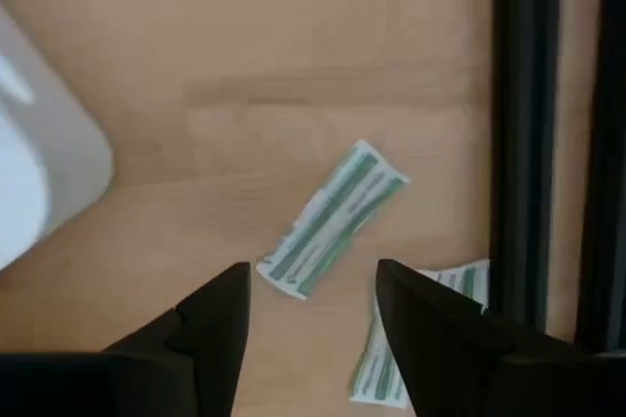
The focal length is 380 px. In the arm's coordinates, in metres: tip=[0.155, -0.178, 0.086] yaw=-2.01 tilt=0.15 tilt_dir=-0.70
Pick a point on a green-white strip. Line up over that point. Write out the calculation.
Green-white strip: at (333, 220)
Spot straight below the gripper: (290, 209)
Error right in the picture: about 0.024 m
Error up in the picture: about -0.006 m
Picture right, in the arm's axes = (cos(yaw), sin(yaw)) = (cos(-2.01), sin(-2.01)) = (-0.425, -0.905)
Picture up, in the arm's axes = (-sin(yaw), cos(yaw)) = (0.905, -0.425)
Move = error right * picture right + error up * picture up = 0.024 * (-0.425, -0.905) + (-0.006) * (0.905, -0.425) = (-0.016, -0.019) m
Goal = tip + move = (0.155, -0.178) + (-0.016, -0.019) = (0.139, -0.197) m
Distance to move = sqrt((-0.016)^2 + (-0.019)^2) = 0.025 m
Lined up already (within 0.02 m)? 0.025 >= 0.02, so no
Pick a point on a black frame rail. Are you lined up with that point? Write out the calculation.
Black frame rail: at (525, 151)
Spot straight below the gripper: (290, 209)
Error right in the picture: about 0.116 m
Error up in the picture: about 0.031 m
Picture right, in the arm's axes = (cos(yaw), sin(yaw)) = (cos(-2.01), sin(-2.01)) = (-0.425, -0.905)
Picture up, in the arm's axes = (-sin(yaw), cos(yaw)) = (0.905, -0.425)
Move = error right * picture right + error up * picture up = 0.116 * (-0.425, -0.905) + 0.031 * (0.905, -0.425) = (-0.021, -0.118) m
Goal = tip + move = (0.155, -0.178) + (-0.021, -0.118) = (0.134, -0.296) m
Distance to move = sqrt((-0.021)^2 + (-0.118)^2) = 0.120 m
Lined up (within 0.02 m)? 0.120 >= 0.02, so no
